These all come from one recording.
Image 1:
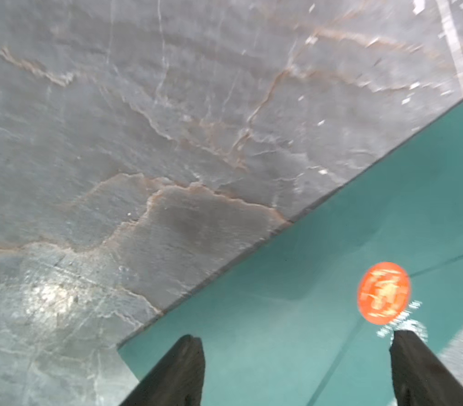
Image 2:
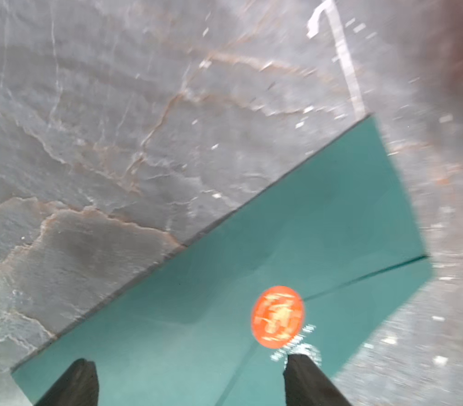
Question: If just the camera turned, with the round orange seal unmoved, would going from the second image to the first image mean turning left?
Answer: yes

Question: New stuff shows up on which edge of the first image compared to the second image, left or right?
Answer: left

